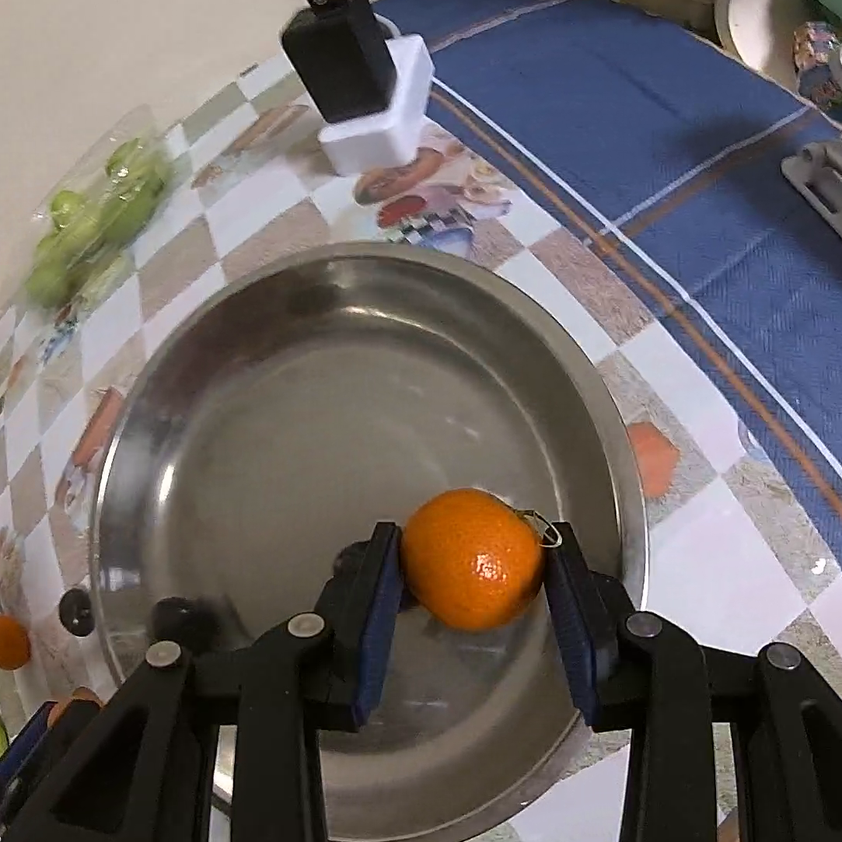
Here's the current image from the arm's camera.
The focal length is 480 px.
Prompt: To get to the blue cloth at (627, 127) in this view, which way must the steel bowl at (351, 382) slide, left or right?
Response: right

Prompt: Can you tell me if the round orange fruit at (472, 561) is narrow enough for a gripper that opens to 0.8 in?
Response: no

Prompt: Depth from the camera, the blue cloth at (627, 127) as reference: is the round orange fruit at (472, 561) farther or closer?
Response: closer

